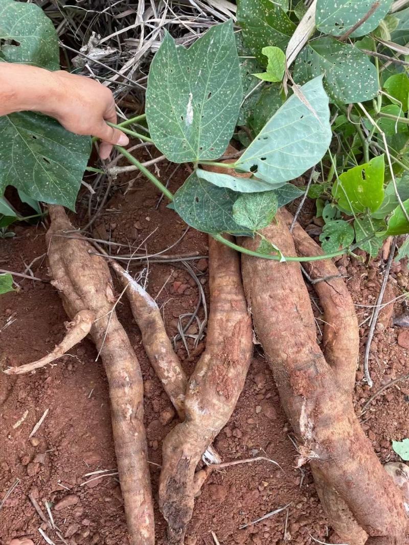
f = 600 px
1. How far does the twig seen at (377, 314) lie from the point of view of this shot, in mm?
860 mm
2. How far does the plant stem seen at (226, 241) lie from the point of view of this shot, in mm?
757 mm
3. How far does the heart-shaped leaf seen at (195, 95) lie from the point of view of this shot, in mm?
711 mm
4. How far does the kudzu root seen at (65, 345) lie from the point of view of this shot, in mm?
765 mm
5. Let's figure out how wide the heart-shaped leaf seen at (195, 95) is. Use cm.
11.1 cm
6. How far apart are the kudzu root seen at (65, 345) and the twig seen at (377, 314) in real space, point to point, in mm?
436 mm
